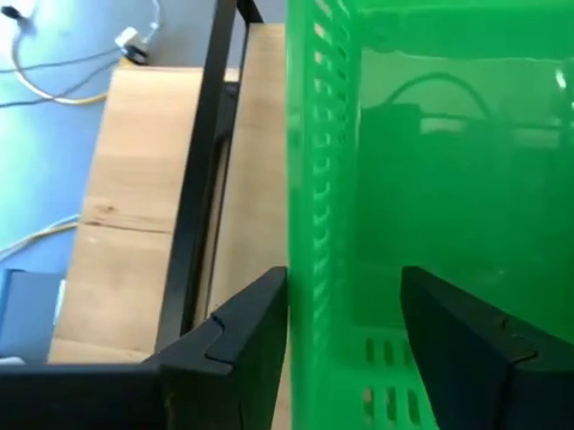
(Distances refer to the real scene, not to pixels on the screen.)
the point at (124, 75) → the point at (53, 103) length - 1366mm
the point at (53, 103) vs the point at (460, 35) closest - the point at (460, 35)
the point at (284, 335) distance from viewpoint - 93mm
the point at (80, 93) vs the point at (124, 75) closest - the point at (124, 75)
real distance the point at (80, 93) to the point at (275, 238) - 1609mm
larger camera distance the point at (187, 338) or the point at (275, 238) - the point at (275, 238)
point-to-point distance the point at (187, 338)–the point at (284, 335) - 33mm
